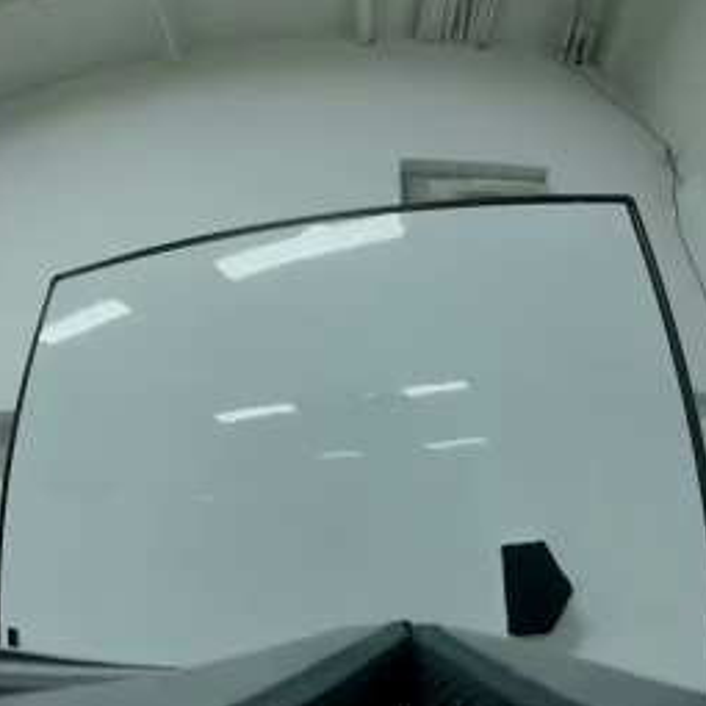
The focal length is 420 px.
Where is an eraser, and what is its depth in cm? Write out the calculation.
Position in the image: (538, 591)
Endpoints: (503, 591), (573, 585)
Size in the image = sqrt((573 - 503)^2 + (591 - 585)^2) = 70 px
Physical size ≈ 8.2 cm
Depth = focal length * physical size / size in the image = 420 * 8.2 / 70 = 49.2 cm
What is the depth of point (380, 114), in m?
1.205
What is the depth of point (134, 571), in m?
0.529
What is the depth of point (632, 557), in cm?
49.0
